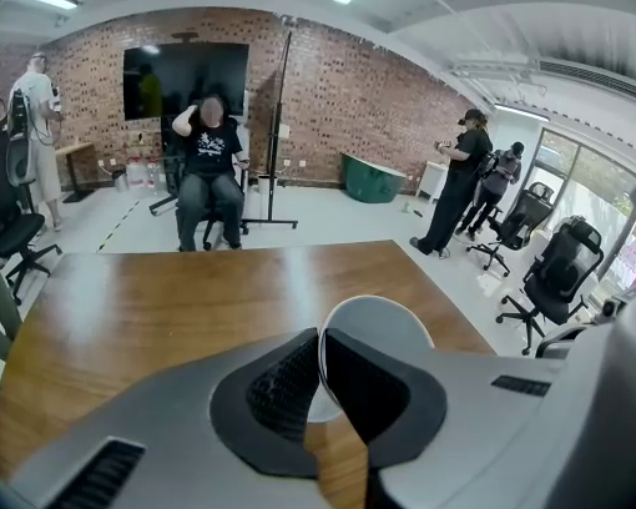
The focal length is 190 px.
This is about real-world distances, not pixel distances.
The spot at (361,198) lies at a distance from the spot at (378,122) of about 1.39 metres.
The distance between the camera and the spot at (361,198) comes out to 2.88 metres.
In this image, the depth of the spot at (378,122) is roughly 2.64 metres.
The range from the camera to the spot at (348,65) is 1.93 metres.
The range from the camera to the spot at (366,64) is 1.96 metres.
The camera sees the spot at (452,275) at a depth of 1.78 metres.
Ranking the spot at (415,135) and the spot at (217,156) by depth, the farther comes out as the spot at (415,135).
